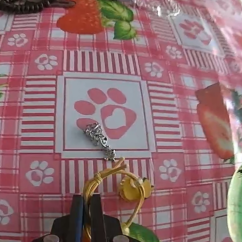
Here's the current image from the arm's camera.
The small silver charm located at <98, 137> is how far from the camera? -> The small silver charm located at <98, 137> has a depth from the camera of 146 millimeters.
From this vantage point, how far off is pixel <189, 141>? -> Pixel <189, 141> has a depth from the camera of 167 millimeters.
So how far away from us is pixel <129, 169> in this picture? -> As far as I can tell, pixel <129, 169> is 144 millimeters from the camera.
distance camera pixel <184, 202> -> Pixel <184, 202> has a depth from the camera of 147 millimeters.
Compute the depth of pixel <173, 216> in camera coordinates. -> Pixel <173, 216> sits 140 millimeters from the camera.
